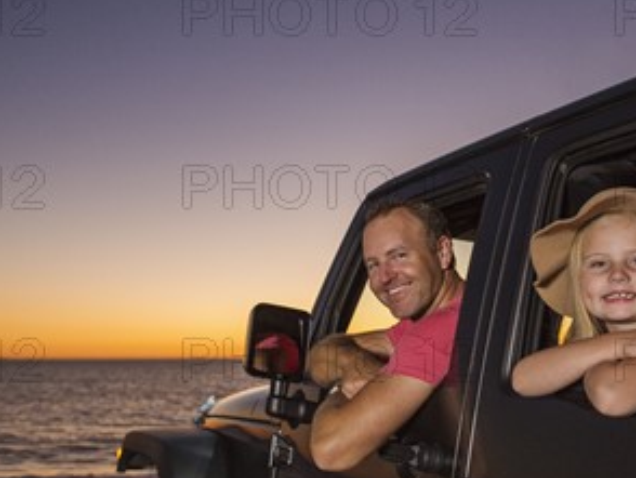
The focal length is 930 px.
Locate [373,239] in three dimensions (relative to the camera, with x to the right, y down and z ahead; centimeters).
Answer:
(17, 0, 286)

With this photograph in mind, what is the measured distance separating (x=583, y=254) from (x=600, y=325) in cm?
18

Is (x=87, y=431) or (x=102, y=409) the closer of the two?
(x=87, y=431)

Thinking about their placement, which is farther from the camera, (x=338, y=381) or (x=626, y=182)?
(x=338, y=381)

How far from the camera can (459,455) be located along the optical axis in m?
2.01

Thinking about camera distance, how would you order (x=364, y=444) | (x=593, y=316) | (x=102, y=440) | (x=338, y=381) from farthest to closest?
1. (x=102, y=440)
2. (x=338, y=381)
3. (x=364, y=444)
4. (x=593, y=316)

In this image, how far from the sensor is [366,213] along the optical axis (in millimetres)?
3268

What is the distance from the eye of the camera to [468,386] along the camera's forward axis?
2.08m

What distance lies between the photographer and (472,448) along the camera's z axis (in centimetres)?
197

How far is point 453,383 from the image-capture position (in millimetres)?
2149

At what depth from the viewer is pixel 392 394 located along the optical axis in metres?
2.23

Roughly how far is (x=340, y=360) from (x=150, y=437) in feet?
4.27

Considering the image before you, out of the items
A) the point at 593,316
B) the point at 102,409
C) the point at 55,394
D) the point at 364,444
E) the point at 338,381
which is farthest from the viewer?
the point at 55,394

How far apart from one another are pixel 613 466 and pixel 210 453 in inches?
88.7

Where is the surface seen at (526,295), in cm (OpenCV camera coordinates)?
(47, 13, 207)

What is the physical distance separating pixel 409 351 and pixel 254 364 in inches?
25.0

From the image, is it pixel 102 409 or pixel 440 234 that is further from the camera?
pixel 102 409

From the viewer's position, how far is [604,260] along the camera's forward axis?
6.08 feet

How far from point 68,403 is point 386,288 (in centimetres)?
5140

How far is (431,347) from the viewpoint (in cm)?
229

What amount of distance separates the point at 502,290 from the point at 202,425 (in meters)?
2.05

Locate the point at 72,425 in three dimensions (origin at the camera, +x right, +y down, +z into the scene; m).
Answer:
(-9.66, 7.38, 37.22)

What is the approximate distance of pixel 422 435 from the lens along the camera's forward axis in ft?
7.24
